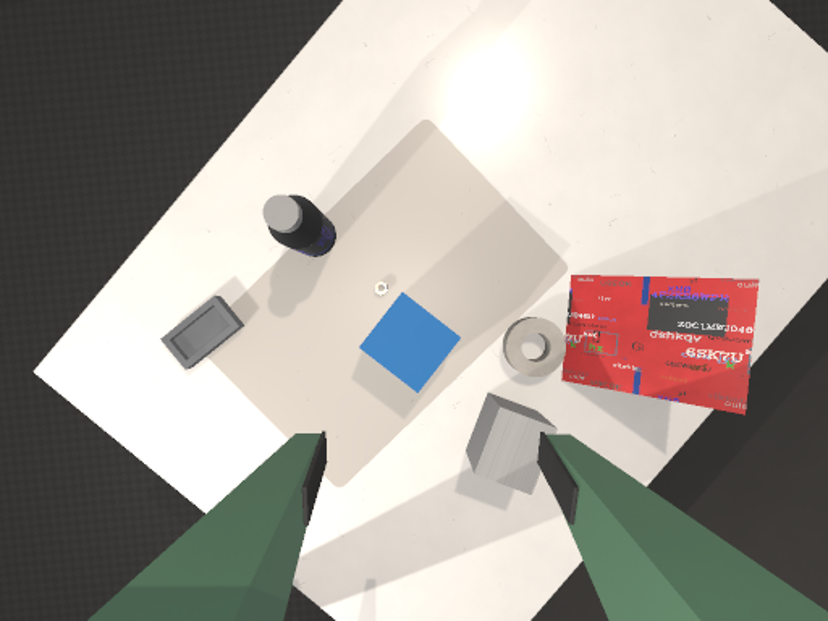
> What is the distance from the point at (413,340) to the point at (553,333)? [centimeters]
About 16.2 cm.
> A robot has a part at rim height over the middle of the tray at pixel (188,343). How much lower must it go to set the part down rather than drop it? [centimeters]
About 0.8 cm.
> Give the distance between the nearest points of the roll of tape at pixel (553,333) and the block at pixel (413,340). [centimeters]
About 5.6 cm.
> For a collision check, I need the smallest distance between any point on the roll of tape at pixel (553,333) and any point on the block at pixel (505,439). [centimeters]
About 3.5 cm.
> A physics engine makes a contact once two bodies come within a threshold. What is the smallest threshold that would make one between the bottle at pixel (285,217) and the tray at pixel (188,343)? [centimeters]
About 10.2 cm.
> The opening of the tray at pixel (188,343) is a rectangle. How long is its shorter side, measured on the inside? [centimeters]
About 2.9 cm.
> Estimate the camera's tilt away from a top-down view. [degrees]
About 2 deg.
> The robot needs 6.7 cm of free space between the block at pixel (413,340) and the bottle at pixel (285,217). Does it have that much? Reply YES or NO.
YES.
